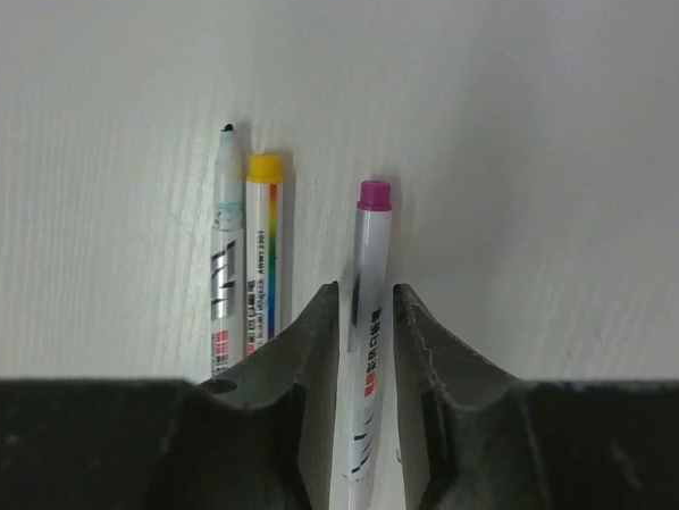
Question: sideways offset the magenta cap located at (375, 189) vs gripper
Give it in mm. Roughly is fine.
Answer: Something like 3 millimeters to the right.

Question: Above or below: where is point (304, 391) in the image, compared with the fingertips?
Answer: In the image, point (304, 391) is below the fingertips.

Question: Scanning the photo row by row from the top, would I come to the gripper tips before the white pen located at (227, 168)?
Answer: No.

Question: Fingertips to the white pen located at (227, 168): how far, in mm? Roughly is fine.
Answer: About 57 millimeters.

